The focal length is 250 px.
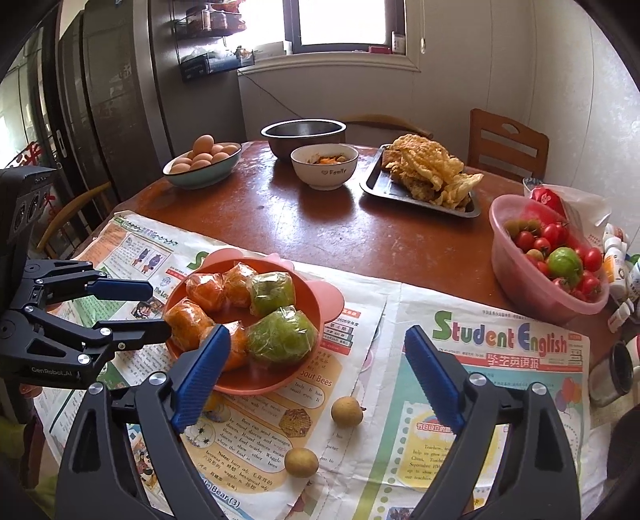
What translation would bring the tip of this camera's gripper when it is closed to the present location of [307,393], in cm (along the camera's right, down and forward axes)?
(-0.9, 6.6, 4.6)

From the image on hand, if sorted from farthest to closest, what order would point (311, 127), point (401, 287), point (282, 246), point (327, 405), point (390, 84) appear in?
point (390, 84), point (311, 127), point (282, 246), point (401, 287), point (327, 405)

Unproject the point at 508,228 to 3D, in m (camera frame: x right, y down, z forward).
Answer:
(0.262, -0.049, 0.258)

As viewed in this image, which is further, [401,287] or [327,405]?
[401,287]

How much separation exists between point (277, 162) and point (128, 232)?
35.0 centimetres

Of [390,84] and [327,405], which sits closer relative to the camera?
[327,405]

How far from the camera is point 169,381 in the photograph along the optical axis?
6.8cm

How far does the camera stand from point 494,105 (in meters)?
0.764

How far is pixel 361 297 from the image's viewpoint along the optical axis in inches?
9.44

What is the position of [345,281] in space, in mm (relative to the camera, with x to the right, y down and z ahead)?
(29, 18, 257)

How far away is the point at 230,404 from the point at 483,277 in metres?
0.303

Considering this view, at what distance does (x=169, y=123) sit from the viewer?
26.94 inches

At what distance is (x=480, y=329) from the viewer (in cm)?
19.3

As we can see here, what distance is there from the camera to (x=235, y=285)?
0.217 m

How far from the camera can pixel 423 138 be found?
1.209 feet

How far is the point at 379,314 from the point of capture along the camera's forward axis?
22.4 cm

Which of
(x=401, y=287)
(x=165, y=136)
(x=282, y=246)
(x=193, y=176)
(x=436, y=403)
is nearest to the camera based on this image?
(x=436, y=403)

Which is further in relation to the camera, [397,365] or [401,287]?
[401,287]

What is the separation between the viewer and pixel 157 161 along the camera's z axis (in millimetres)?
703

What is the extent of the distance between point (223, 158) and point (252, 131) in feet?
2.986

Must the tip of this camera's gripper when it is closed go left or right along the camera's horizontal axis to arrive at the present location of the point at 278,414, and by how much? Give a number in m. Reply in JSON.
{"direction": "left", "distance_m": 0.031}

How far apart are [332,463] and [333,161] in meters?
0.427

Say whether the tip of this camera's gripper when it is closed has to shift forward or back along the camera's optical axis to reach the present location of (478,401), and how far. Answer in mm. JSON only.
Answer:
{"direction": "back", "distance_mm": 72}

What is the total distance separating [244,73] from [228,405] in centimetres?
138.5

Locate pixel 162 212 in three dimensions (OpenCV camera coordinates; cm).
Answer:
(-29.4, -9.9, 39.4)

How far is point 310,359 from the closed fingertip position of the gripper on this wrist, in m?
0.051
